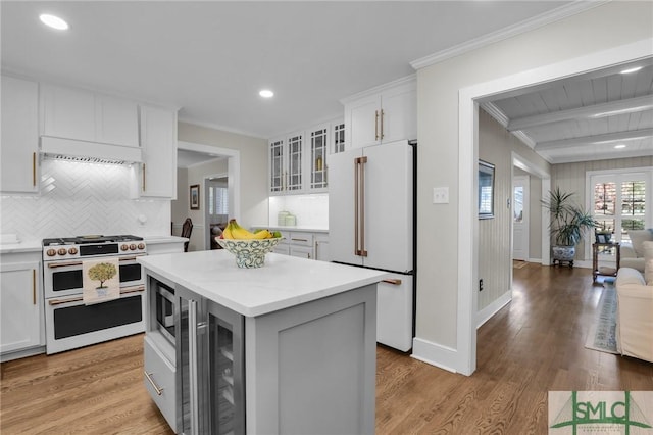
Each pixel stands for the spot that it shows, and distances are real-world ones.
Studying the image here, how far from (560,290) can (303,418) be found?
17.3 feet

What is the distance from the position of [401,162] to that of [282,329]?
1987 mm

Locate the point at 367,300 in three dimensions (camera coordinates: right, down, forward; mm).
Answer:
(175, 352, 1353)

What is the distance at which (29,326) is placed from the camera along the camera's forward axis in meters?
2.64

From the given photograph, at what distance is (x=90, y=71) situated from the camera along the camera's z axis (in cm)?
280

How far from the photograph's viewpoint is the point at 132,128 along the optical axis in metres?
3.40

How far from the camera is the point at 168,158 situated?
3.65 metres

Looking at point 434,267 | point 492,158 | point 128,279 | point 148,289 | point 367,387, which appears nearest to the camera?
point 367,387

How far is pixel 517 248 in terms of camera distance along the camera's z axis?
25.6 feet

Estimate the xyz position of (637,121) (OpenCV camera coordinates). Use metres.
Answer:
(4.09, -1.27, 4.21)

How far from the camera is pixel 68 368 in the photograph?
2492mm

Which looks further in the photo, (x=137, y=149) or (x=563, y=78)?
(x=137, y=149)

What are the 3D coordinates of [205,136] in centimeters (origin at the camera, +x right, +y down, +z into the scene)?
(-168, -113, 445)

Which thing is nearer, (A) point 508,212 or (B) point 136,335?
(B) point 136,335

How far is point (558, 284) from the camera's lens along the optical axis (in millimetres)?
5312

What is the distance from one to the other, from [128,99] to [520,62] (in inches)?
142

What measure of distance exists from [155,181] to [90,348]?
1743 millimetres

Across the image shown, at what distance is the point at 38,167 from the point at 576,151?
329 inches

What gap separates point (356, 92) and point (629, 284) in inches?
117

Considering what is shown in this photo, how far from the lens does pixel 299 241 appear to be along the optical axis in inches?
164

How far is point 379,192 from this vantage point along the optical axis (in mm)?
2840

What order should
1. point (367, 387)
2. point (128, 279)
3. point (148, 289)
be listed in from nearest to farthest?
point (367, 387) → point (148, 289) → point (128, 279)

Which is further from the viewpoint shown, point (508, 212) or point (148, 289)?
point (508, 212)
